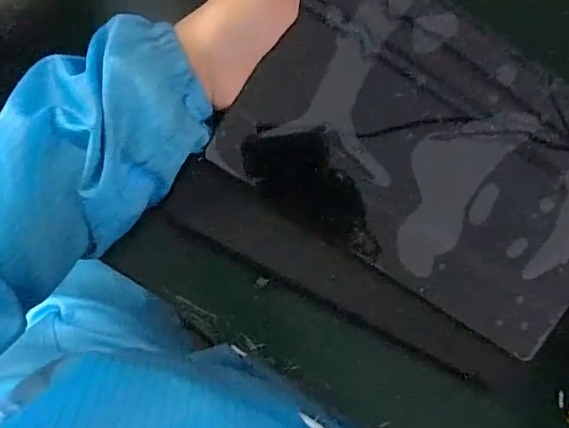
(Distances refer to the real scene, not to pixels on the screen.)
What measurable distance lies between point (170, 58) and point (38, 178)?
9.1 centimetres

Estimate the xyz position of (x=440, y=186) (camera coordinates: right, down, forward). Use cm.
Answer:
(9.3, -1.7, 29.5)

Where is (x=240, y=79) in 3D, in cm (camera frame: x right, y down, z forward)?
(-2.5, -7.7, 27.7)

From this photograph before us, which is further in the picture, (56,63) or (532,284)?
(532,284)

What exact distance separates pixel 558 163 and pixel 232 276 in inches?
8.29

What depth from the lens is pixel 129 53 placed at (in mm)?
241

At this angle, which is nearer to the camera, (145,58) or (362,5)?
(145,58)

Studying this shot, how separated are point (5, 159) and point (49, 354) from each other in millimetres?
277

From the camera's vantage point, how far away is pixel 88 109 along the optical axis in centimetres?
23.8

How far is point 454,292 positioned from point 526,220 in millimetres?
61

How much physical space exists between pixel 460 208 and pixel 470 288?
5.0 cm

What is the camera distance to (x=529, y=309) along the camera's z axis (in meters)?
0.305

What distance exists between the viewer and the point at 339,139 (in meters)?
0.294

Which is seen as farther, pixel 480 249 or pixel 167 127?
pixel 480 249

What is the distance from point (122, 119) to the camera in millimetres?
242

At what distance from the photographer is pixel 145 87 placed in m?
0.241

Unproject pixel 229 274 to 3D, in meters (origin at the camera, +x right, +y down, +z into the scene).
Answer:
(-0.035, 0.039, 0.306)

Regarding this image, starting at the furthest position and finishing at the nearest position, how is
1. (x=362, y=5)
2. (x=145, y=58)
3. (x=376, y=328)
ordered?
(x=376, y=328), (x=362, y=5), (x=145, y=58)

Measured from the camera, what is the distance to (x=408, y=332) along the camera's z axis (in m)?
0.310

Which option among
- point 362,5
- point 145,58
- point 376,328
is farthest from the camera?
point 376,328

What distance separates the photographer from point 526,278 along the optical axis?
0.302 meters

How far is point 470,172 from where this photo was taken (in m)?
0.291

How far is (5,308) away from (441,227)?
24.6 cm
